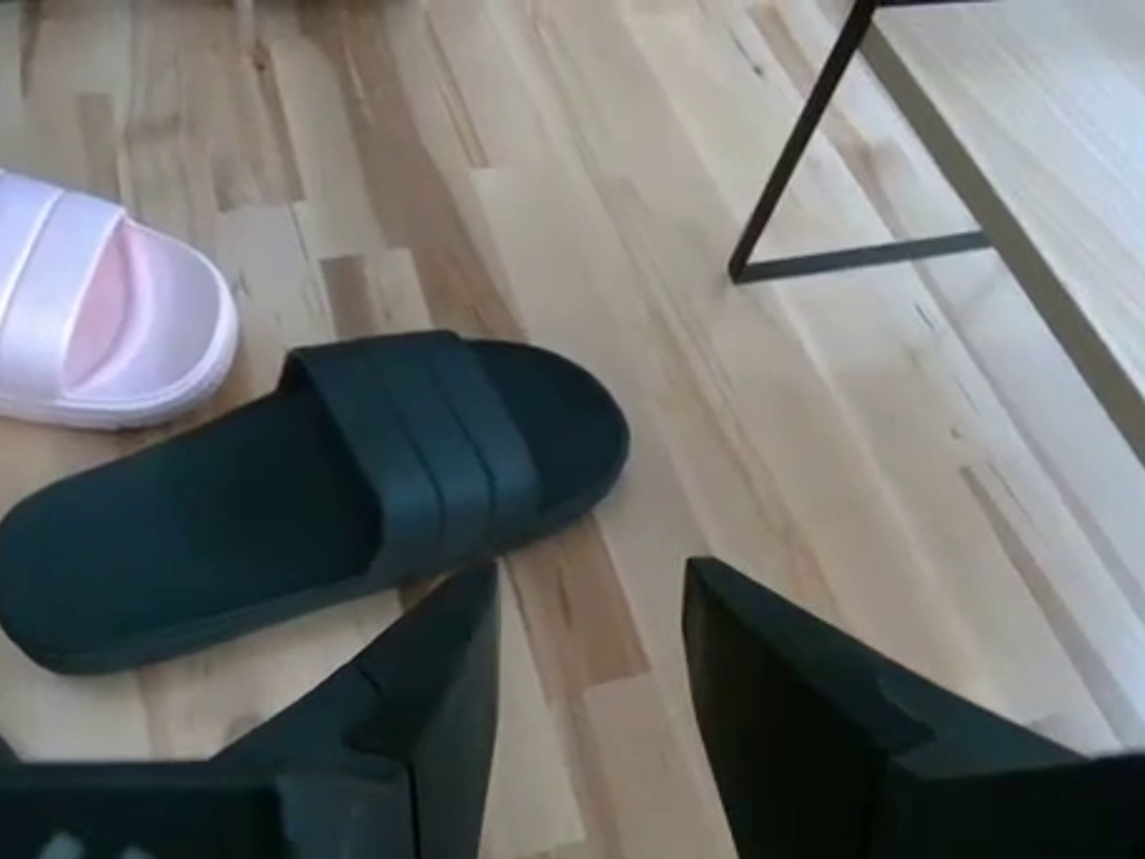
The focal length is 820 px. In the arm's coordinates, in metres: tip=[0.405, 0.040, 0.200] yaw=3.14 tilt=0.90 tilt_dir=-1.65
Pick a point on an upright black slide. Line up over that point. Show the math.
Upright black slide: at (311, 489)
Where the gripper would land: (502, 808)
Error right in the picture: about -0.076 m
Error up in the picture: about 0.105 m
Picture right, in the arm's axes = (cos(yaw), sin(yaw)) = (cos(3.14), sin(3.14)) = (-1.000, 0.002)
Picture up, in the arm's axes = (-sin(yaw), cos(yaw)) = (-0.002, -1.000)
Move = error right * picture right + error up * picture up = -0.076 * (-1.000, 0.002) + 0.105 * (-0.002, -1.000) = (0.076, -0.105) m
New position = tip + move = (0.405, 0.040) + (0.076, -0.105) = (0.481, -0.065) m
Length of the move = sqrt(0.076^2 + (-0.105)^2) = 0.130 m
Lined up before the move (within 0.02 m)? 0.130 >= 0.02, so no
